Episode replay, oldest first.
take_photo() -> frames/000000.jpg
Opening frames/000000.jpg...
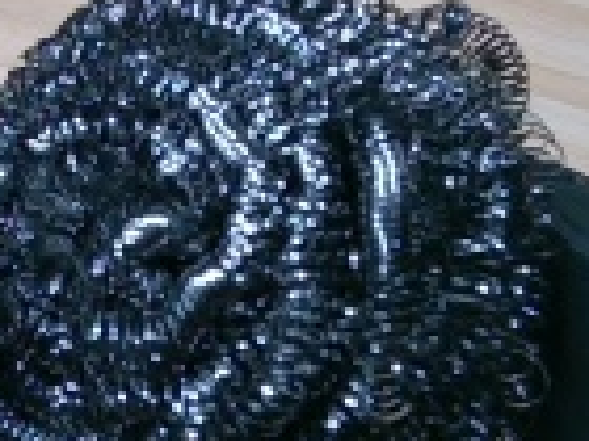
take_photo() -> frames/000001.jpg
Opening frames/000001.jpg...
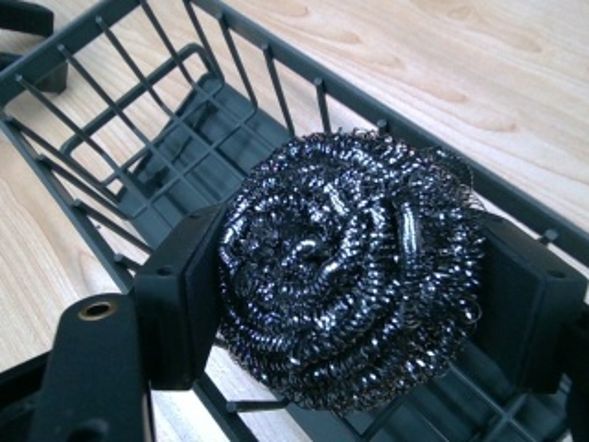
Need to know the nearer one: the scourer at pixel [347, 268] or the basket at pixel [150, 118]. The scourer, it seems.
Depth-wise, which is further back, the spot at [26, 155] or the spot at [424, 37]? I think the spot at [424, 37].
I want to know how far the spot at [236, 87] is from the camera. 10.8 in, roughly.
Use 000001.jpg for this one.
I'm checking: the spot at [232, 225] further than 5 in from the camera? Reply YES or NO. NO
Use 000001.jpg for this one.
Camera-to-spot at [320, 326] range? It's 3.1 in away.
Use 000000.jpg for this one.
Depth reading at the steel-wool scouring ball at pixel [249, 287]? About 3.1 in.
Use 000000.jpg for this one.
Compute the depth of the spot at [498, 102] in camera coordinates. About 3.4 in from the camera.
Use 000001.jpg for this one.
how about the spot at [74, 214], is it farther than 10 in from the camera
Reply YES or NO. NO
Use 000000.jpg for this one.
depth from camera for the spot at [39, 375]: The spot at [39, 375] sits about 3.2 in away.
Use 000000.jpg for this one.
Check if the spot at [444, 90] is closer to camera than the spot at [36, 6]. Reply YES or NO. YES
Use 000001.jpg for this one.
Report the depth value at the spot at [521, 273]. 2.9 in or so.
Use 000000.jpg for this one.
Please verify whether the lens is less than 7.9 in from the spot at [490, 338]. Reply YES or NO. YES
